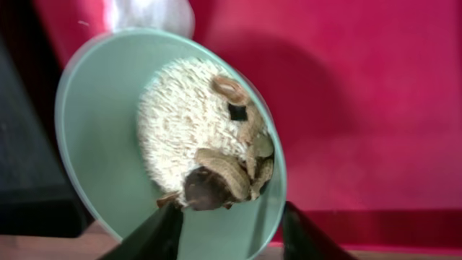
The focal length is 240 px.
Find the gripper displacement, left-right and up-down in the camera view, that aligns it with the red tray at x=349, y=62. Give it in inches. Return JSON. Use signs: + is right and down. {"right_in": 2.2, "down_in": -2.1}
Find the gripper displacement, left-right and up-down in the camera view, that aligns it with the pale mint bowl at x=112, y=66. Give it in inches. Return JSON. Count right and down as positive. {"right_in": -2.3, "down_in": -2.0}
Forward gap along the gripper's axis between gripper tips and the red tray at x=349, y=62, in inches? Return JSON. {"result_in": 1.6}
